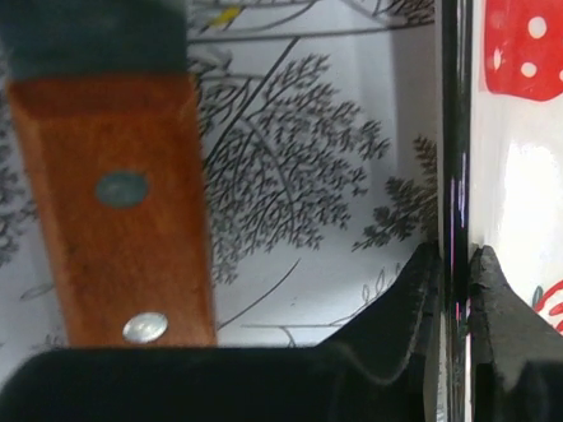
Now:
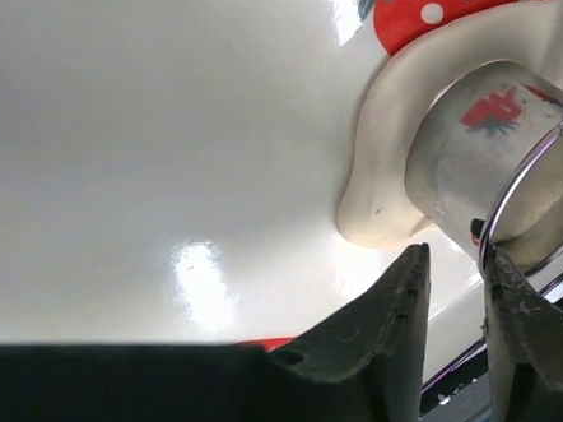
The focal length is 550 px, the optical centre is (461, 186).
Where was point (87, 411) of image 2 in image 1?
on the gripper
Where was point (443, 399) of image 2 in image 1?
out of view
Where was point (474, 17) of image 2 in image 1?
out of view
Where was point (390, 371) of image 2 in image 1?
on the gripper
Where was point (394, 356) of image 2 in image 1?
on the gripper
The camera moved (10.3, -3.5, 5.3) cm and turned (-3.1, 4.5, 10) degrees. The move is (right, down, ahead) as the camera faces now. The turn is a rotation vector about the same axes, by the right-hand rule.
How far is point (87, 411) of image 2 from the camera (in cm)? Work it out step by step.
Same point in image 1: it moves with the camera, so can't triangulate
Estimated depth ≈ 3.2 cm
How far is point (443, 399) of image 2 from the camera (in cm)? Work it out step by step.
Same point in image 1: out of view, so can't triangulate
Estimated depth ≈ 28.9 cm
